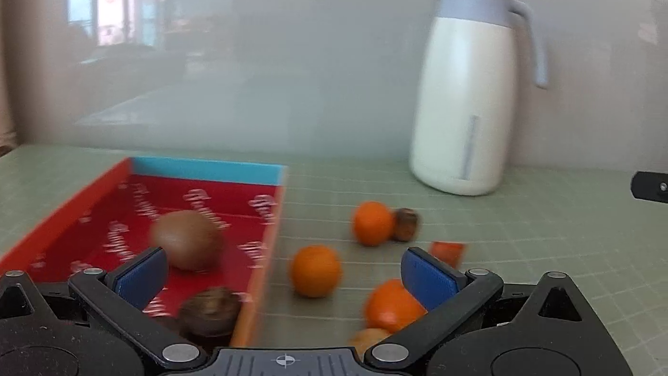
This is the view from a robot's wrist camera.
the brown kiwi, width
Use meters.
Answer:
About 0.058 m, judging by the image.
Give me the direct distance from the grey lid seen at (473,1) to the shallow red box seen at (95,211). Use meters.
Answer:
approx 0.443 m
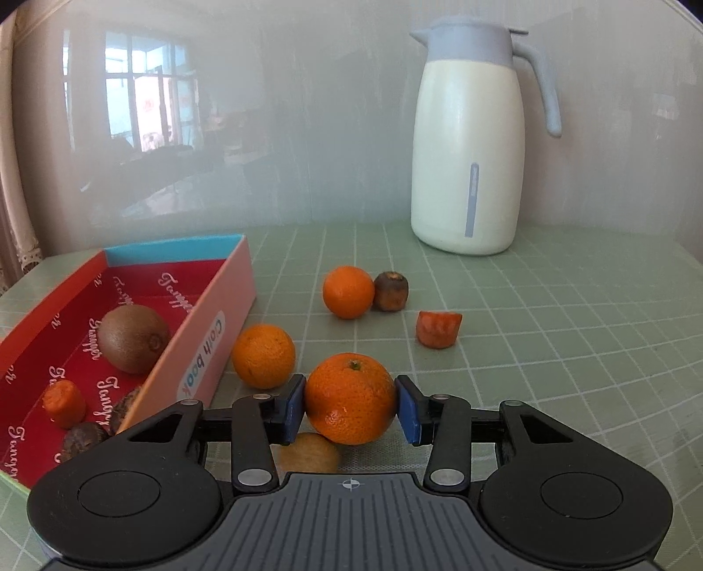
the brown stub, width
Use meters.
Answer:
About 0.026 m, judging by the image.
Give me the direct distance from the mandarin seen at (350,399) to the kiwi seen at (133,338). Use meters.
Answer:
approx 0.152 m
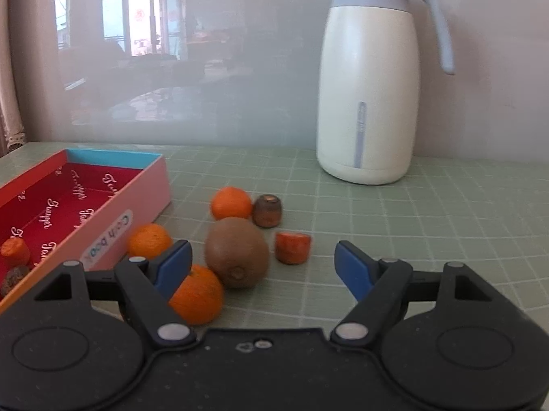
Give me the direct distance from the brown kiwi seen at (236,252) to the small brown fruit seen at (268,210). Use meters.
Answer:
approx 0.084 m
